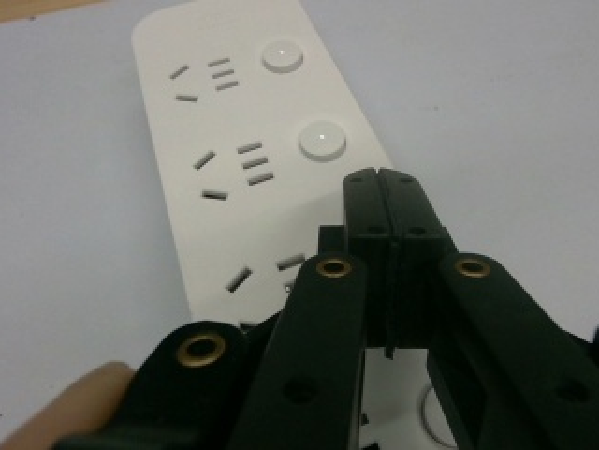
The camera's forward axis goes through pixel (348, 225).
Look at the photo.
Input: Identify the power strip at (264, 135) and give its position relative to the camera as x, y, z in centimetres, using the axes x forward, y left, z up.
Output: (13.6, 2.8, 3.0)
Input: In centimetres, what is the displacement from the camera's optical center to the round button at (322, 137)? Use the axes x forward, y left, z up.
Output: (13.3, 0.8, 2.9)
